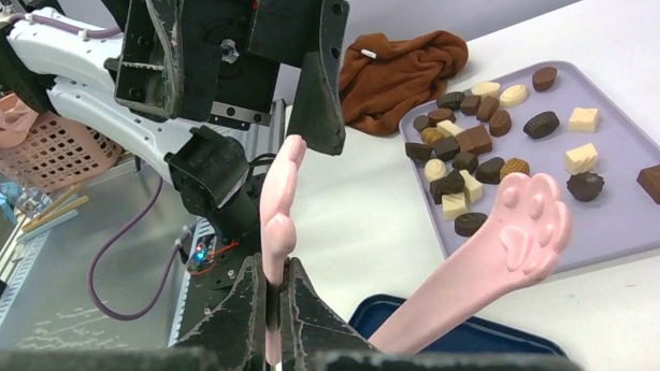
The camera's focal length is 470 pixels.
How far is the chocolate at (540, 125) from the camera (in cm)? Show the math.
Actual size ≈ 3.6 cm
Endpoints: (526, 133), (557, 117)
Size in the image = sqrt((557 - 526)^2 + (133 - 117)^2) = 35 px
Depth = focal length * actual size / size in the image = 470 * 3.6 / 35 = 48.3 cm
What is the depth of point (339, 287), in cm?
50.2
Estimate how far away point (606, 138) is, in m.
0.485
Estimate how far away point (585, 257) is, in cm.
40.9
